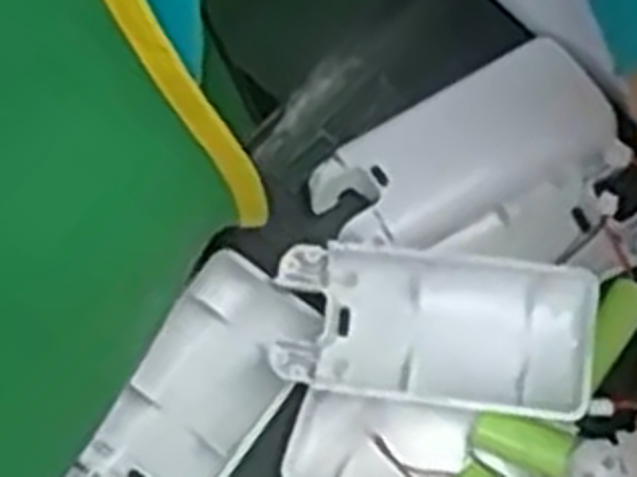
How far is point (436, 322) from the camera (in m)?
0.395
